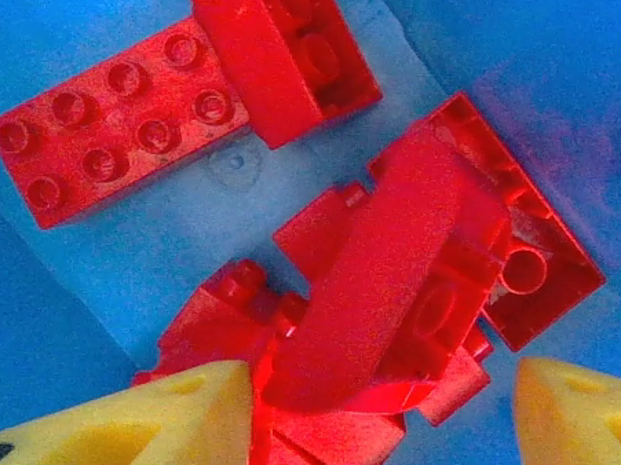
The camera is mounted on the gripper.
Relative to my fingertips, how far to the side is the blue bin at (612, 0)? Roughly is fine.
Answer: About 1 in to the right, I think.
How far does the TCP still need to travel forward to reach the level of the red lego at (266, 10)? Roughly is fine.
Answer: I'd say 2 in.
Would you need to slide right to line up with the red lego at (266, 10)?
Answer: no
